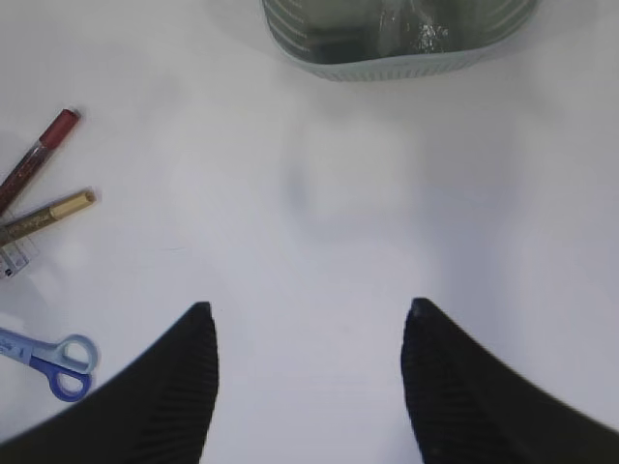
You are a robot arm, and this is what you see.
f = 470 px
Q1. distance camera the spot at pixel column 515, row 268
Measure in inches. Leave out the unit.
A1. 13.1

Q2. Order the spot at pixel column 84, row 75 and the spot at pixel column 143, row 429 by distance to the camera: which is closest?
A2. spot at pixel column 143, row 429

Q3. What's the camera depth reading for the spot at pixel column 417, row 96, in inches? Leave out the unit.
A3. 13.3

